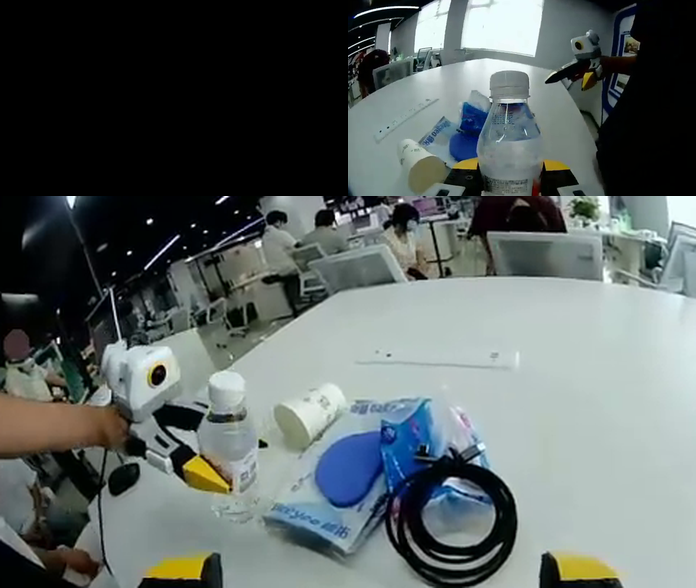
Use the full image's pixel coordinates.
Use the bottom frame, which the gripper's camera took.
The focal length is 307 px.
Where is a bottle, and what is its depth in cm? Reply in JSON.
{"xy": [230, 447], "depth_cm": 25.0}
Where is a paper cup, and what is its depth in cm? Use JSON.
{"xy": [312, 416], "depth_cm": 40.4}
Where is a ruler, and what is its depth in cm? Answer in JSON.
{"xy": [445, 358], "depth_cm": 52.2}
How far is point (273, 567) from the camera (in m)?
0.281
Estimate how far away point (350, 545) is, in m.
0.268
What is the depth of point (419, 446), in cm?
31.3
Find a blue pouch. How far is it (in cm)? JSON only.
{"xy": [348, 468], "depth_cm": 34.9}
